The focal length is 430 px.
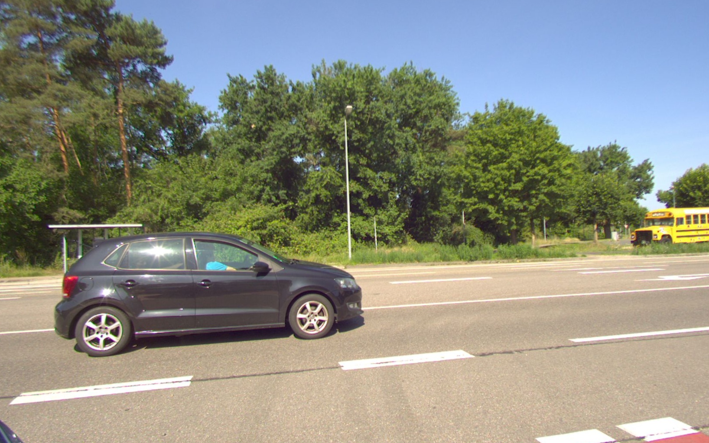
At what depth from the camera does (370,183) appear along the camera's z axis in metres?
37.2

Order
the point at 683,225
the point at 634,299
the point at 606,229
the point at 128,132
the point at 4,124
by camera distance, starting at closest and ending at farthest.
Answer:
the point at 634,299 → the point at 4,124 → the point at 683,225 → the point at 128,132 → the point at 606,229

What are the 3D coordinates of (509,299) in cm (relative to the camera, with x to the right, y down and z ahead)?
(301, 147, 841)

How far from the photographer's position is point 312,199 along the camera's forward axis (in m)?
30.1

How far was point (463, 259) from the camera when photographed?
2129cm

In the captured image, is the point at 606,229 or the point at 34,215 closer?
the point at 34,215

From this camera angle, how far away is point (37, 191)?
22361 mm

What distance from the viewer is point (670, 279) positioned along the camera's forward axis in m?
11.0

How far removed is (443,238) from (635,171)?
182 feet

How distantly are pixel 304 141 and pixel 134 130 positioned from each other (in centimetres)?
1475

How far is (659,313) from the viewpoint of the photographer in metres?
6.80

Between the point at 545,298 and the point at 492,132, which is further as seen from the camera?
the point at 492,132

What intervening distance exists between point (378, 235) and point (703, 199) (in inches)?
1037

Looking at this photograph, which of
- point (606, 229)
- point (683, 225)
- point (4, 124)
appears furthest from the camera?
point (606, 229)

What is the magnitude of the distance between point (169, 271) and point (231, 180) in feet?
78.3

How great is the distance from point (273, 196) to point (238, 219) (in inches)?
297

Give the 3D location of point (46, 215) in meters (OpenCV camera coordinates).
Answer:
(-19.30, -0.39, 26.83)

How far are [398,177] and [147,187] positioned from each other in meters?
18.2

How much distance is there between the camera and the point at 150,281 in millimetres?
5035

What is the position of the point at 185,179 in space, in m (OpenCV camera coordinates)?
(-10.86, -2.61, 27.64)

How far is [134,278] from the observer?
5.09m

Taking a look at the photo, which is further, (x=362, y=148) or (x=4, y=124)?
(x=362, y=148)

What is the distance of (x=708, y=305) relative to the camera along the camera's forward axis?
740 centimetres
